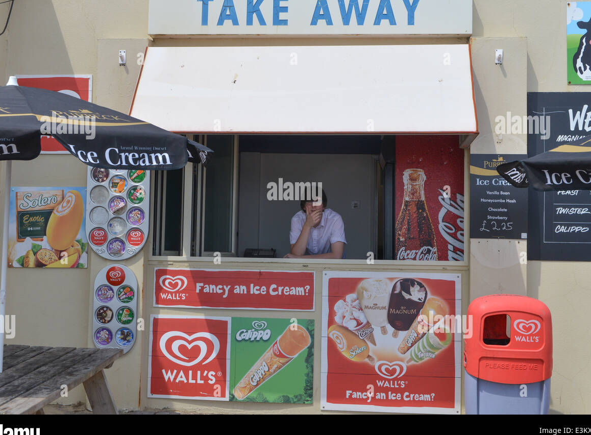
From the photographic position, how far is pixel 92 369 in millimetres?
3190

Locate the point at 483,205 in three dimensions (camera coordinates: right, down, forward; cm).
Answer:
(156, -10, 460)

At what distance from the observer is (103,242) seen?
4814 mm

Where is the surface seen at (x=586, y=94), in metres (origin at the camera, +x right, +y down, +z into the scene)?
(2.45, -1.03, 4.68)

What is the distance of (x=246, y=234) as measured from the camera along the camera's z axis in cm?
696

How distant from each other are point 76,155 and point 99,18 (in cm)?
263

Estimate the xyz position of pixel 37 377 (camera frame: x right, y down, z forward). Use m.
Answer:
(-1.43, 0.88, 3.07)

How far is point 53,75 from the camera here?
5.07 meters

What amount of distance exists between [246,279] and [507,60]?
287cm

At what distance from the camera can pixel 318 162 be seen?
7.03m

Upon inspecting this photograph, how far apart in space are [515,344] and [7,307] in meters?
4.22

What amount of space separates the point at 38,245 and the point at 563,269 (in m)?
4.55

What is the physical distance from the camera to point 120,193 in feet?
15.9

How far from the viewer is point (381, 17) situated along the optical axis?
15.8 ft

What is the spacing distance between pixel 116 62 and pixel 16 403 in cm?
322

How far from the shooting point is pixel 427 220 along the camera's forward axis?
16.4 feet

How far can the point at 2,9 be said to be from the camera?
5.09m

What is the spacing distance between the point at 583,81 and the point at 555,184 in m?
1.89
